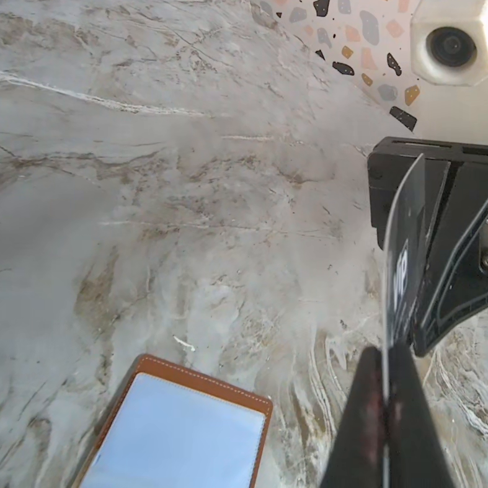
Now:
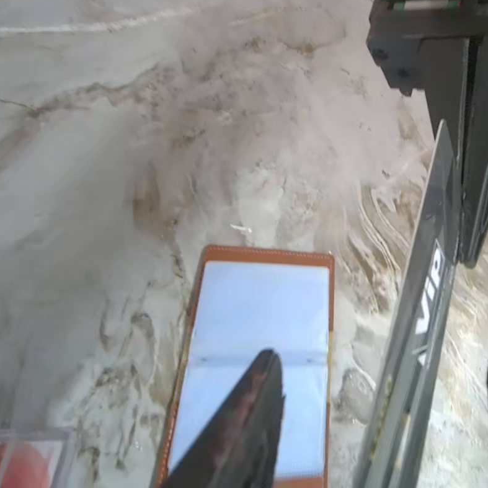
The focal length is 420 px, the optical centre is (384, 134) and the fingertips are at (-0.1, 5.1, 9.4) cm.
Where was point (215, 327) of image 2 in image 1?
[122, 456]
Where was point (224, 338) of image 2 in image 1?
[129, 472]
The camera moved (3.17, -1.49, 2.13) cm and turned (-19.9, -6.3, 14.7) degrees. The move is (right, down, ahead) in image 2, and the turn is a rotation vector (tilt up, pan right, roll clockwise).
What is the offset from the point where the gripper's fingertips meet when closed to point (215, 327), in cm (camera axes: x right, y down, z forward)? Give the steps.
In image 1: (122, 456)
Lens distortion: small, but non-square pixels can throw off triangulation
Estimated depth ≈ 29.0 cm
Right of the camera ≈ -11.6 cm
Down from the camera ≈ 12.4 cm
Offset = (right, down, depth) − fingertips = (-11.6, 12.4, 29.0) − (-0.1, 5.1, 9.4) = (-11.5, 7.3, 19.6) cm
Is that point where the fingertips would close? no
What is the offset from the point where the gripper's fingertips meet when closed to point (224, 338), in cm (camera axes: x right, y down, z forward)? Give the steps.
In image 1: (129, 472)
Lens distortion: small, but non-square pixels can throw off triangulation
Estimated depth ≈ 28.8 cm
Right of the camera ≈ -10.9 cm
Down from the camera ≈ 13.0 cm
Offset = (right, down, depth) − fingertips = (-10.9, 13.0, 28.8) − (-0.1, 5.1, 9.4) = (-10.8, 7.9, 19.4) cm
Is that point where the fingertips would close? no
